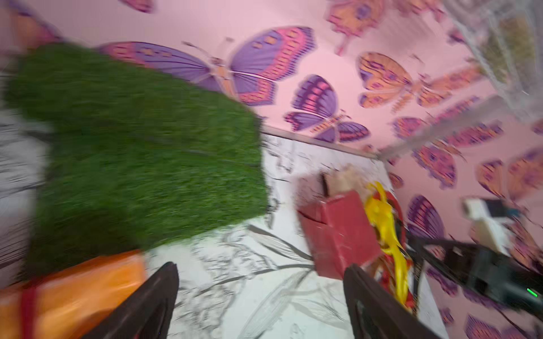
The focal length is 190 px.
Quick sanity check: is the orange gift box at pixel 76,297 closer than 38 cm to the end effector tips?
Yes
Give the along-axis distance from the fingertip plane to the dark red gift box at pixel 338,230.
Still 20.7 cm.
Which direction, left or right, aligns the end effector with the dark red gift box at pixel 338,230?
The dark red gift box at pixel 338,230? right.
